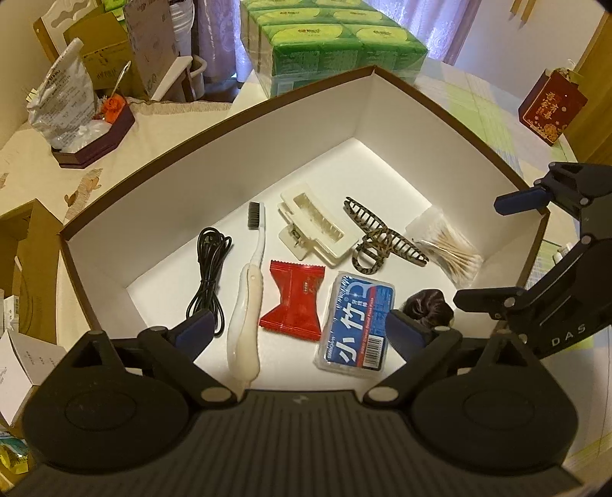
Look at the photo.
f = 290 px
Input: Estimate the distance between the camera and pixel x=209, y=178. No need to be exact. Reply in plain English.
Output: Depth: 229 millimeters.
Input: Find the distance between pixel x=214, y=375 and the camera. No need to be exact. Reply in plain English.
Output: The camera is 224 millimeters from pixel x=214, y=375.
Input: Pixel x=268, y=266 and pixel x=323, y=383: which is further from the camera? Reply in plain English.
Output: My answer is pixel x=268, y=266.
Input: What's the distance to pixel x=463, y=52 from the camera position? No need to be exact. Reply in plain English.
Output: Looks like 1010 millimeters.
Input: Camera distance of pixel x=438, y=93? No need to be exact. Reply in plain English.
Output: 444 millimeters.
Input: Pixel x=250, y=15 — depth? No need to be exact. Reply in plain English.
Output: Estimated at 347 millimeters.
